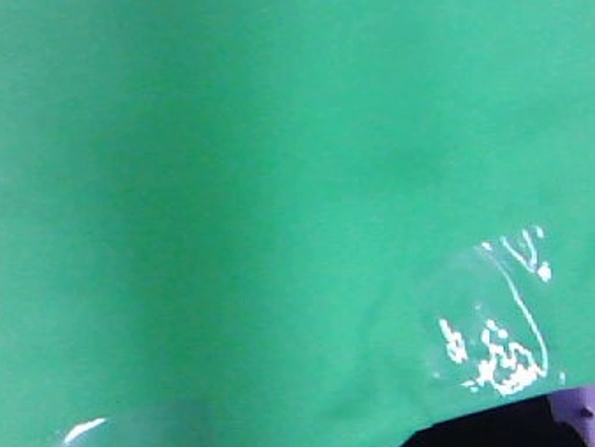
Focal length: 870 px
| range to the surface at column 409, row 199 | 14.1 in |
| d(the surface at column 136, row 25, the surface at column 433, row 222) | 5.7 in |
| distance camera to the surface at column 335, row 321 | 14.2 in |
| the surface at column 476, row 199 / the surface at column 363, row 391 distance | 3.6 in |
| depth to the surface at column 433, row 222 | 14.2 in |
| viewer distance to the surface at column 363, row 391 | 14.5 in |
